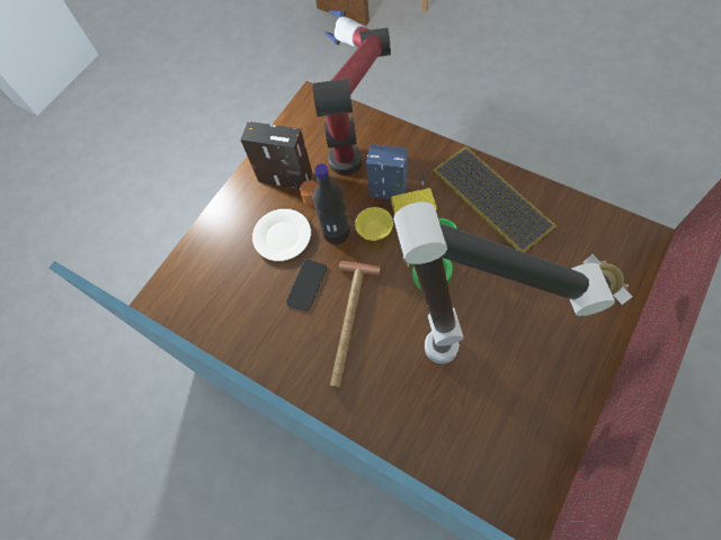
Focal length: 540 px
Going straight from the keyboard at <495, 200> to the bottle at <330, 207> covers 0.48 m.
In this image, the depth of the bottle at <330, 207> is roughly 1.33 m.
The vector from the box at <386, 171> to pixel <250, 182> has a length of 0.44 m.
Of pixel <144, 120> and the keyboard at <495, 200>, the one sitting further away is pixel <144, 120>.
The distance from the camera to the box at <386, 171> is 1.43 m.
